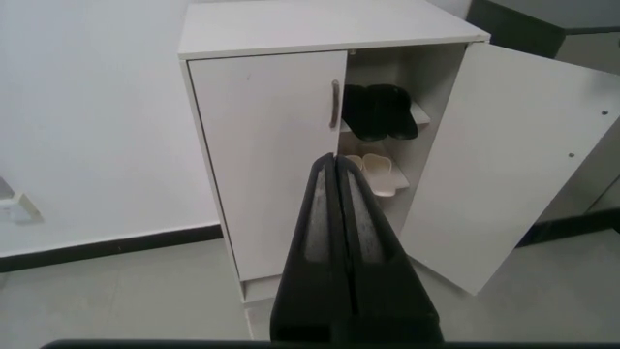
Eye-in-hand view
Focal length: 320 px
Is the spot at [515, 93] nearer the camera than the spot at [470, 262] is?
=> yes
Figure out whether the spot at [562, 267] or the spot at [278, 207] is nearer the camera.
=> Looks like the spot at [278, 207].
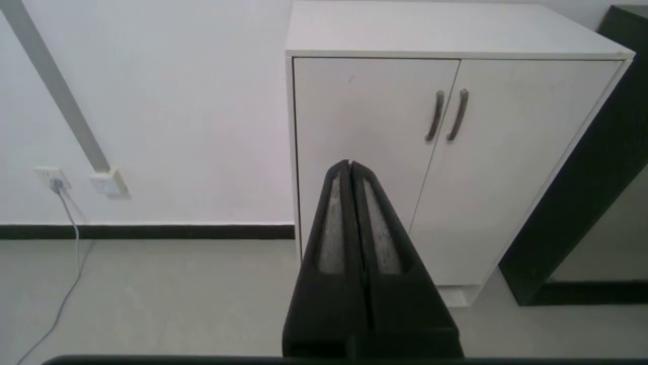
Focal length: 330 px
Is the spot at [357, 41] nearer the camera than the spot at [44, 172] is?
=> yes
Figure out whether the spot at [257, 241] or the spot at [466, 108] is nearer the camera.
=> Looks like the spot at [466, 108].
